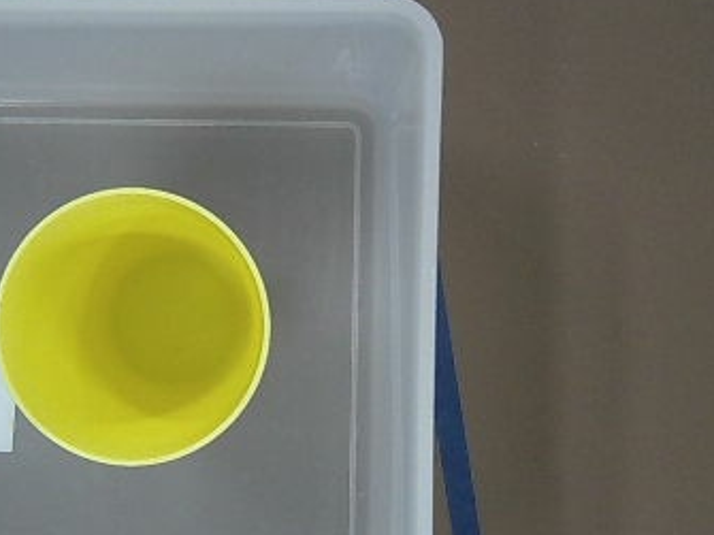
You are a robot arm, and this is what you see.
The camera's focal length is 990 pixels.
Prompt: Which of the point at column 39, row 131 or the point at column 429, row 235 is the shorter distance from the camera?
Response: The point at column 429, row 235.

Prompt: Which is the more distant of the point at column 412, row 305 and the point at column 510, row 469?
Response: The point at column 510, row 469.

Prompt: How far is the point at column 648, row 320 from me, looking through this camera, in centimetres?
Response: 35.9 centimetres.

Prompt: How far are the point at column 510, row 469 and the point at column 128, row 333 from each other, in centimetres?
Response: 14.3 centimetres.

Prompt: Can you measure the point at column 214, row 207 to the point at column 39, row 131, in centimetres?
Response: 6.9 centimetres.

